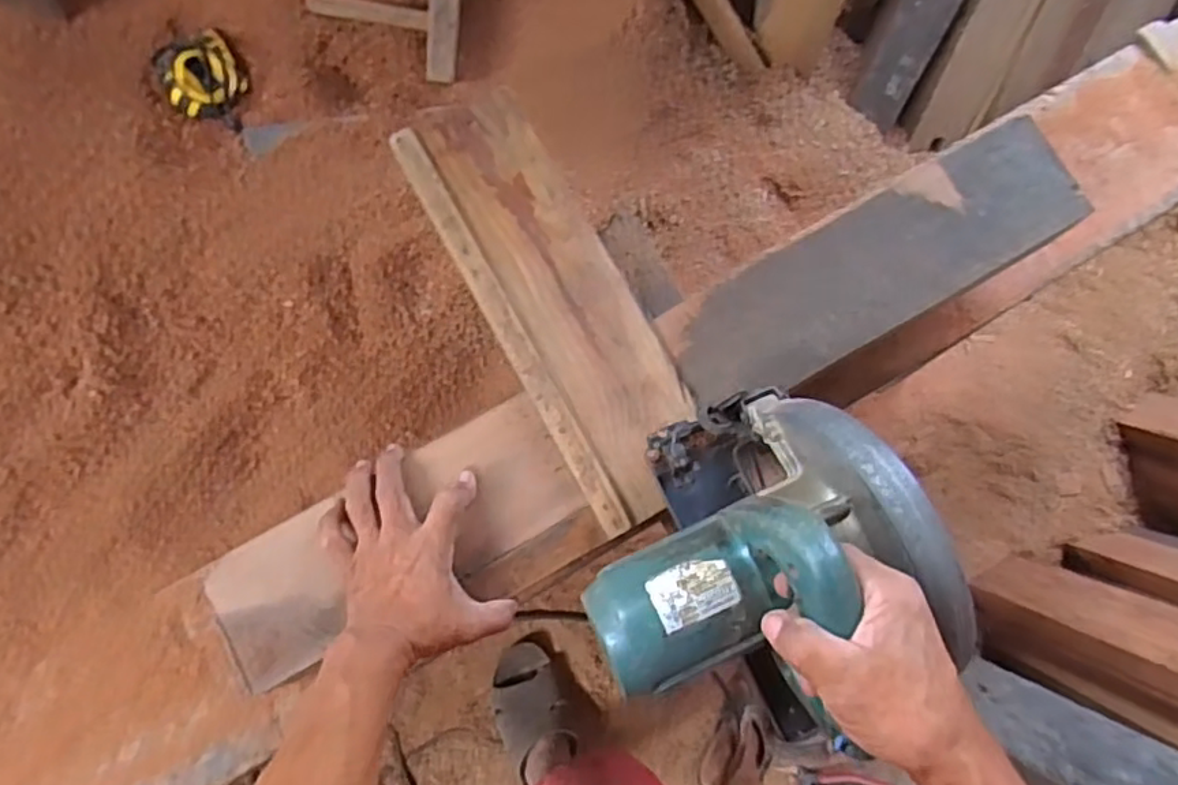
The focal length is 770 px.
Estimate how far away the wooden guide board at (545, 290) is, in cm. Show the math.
Edges: (434, 110), (659, 512)
Physical span ≈ 40.1 cm
Span in pixels = √((659 - 434)² + (512 - 110)²) = 461 px
Distance = focal length × physical span / span in pixels = 770 × 40.1 / 461 = 67.0 cm
